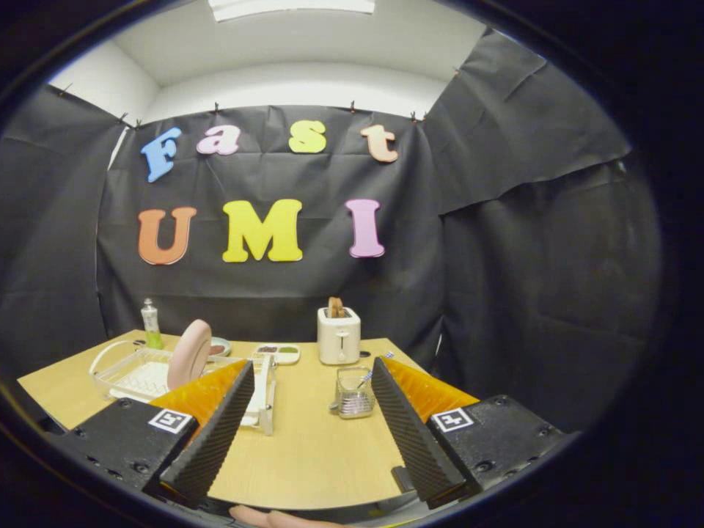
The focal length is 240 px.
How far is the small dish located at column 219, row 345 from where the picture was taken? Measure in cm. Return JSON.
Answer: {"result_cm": 69.6}
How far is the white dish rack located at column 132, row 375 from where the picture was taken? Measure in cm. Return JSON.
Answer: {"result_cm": 33.3}
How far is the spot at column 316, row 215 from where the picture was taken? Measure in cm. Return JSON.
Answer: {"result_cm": 100.3}
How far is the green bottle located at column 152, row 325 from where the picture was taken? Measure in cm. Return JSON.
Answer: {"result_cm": 56.4}
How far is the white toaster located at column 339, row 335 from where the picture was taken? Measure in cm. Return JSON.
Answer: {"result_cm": 65.3}
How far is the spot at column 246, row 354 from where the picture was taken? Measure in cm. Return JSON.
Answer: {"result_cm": 68.6}
